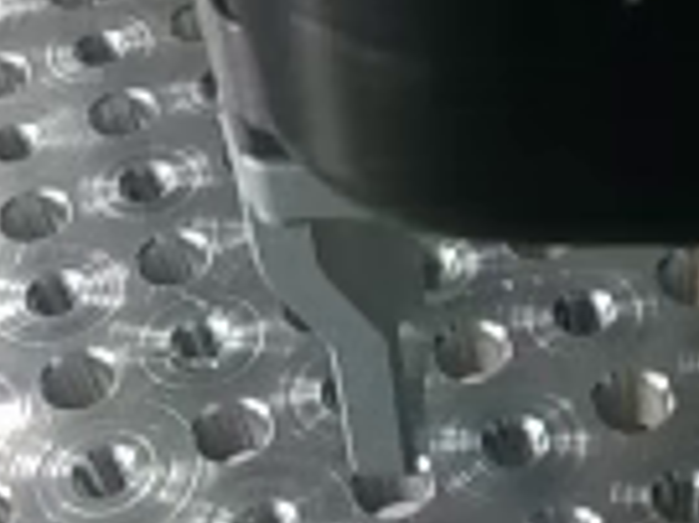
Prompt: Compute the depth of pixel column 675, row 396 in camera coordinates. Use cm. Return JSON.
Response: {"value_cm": 17.3}

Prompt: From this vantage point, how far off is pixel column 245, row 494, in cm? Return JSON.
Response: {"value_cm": 17.3}

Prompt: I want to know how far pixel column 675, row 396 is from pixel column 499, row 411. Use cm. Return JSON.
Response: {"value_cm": 2.0}

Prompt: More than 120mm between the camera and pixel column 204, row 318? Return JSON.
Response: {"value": true}

